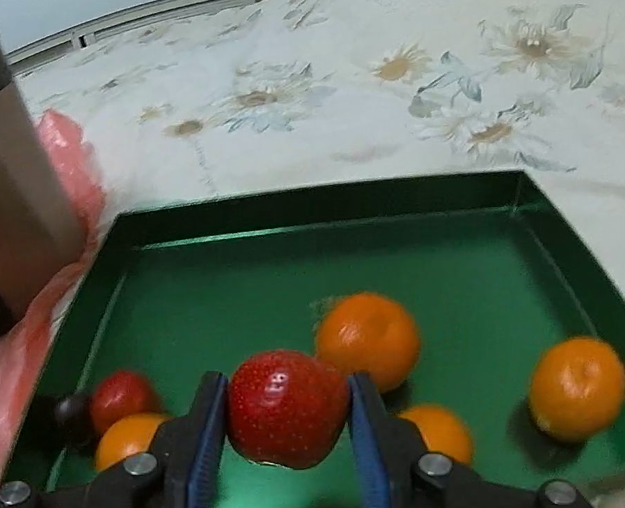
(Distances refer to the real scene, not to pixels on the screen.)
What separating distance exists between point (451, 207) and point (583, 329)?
130mm

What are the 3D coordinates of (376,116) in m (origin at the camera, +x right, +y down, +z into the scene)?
(0.068, -0.144, 0.430)

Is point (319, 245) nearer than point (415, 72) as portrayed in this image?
Yes

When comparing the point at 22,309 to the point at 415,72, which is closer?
the point at 22,309

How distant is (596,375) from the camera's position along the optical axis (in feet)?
0.47

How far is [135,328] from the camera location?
0.782 feet

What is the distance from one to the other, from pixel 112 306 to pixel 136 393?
103 millimetres

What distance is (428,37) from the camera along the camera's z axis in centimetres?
52.5

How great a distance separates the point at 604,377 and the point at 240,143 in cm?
36.3

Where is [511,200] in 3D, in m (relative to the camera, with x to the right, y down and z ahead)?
(0.149, -0.041, 0.294)

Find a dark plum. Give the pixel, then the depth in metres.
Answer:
(73,417), 0.164 metres

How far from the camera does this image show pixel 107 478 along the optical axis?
0.223 ft

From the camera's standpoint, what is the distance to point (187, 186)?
35.6 cm

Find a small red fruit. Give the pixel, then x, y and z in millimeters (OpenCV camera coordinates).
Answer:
(122, 399), at (-82, 63, 166)

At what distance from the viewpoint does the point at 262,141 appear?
1.332 ft

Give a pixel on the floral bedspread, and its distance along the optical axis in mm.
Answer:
(508,83), 438 mm

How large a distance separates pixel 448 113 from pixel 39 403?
1.415ft

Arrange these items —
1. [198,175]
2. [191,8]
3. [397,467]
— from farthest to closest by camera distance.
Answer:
1. [191,8]
2. [198,175]
3. [397,467]

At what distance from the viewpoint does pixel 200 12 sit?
1.68 meters

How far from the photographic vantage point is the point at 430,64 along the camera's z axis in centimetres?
49.5
